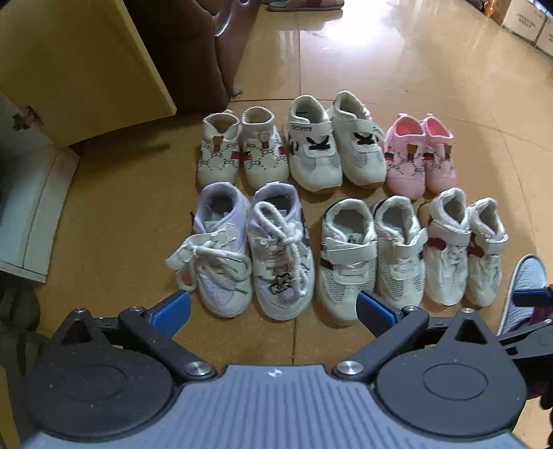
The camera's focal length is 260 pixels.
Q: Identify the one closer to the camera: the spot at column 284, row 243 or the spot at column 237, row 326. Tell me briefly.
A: The spot at column 284, row 243, it seems.
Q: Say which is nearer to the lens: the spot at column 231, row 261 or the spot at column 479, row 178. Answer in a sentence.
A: It looks like the spot at column 231, row 261 is nearer.
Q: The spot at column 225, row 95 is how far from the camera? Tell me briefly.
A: Depth: 0.424 m.
